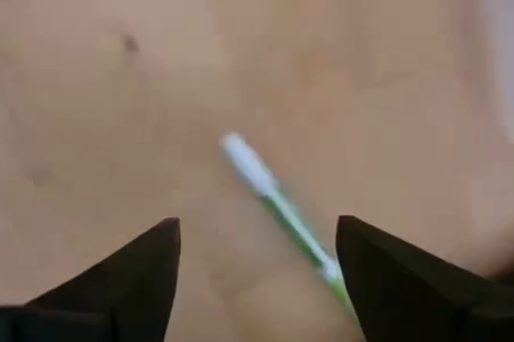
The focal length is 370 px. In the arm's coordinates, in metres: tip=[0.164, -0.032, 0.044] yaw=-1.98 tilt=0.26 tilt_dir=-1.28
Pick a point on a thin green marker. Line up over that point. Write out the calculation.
Thin green marker: at (253, 168)
Where the gripper would land: (221, 186)
Gap right in the image ≈ 0.014 m
Gap up in the image ≈ 0.008 m
Image right, in the arm's axes = (cos(yaw), sin(yaw)) = (cos(-1.98), sin(-1.98)) = (-0.398, -0.917)
Image up, in the arm's axes = (-sin(yaw), cos(yaw)) = (0.917, -0.398)
Move = gap right × image right + gap up × image up = 0.014 × (-0.398, -0.917) + 0.008 × (0.917, -0.398) = (0.002, -0.016) m
Target = tip + move = (0.164, -0.032) + (0.002, -0.016) = (0.166, -0.048) m
Length of the move = √(0.002² + (-0.016)²) = 0.016 m
Lined up before moving (within 0.02 m)? 0.016 < 0.02, so yes
